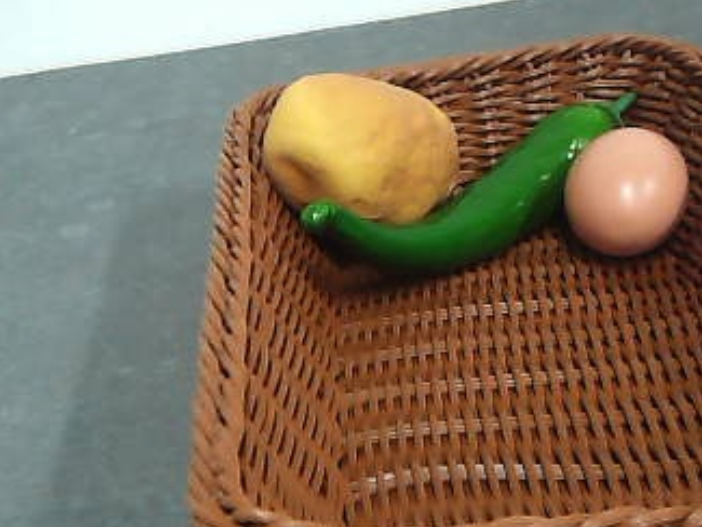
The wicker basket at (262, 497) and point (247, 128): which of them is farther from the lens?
point (247, 128)
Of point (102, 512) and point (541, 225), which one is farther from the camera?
point (541, 225)
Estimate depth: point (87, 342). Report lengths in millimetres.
392
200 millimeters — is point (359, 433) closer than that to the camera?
no
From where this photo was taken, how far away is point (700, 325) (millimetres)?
346
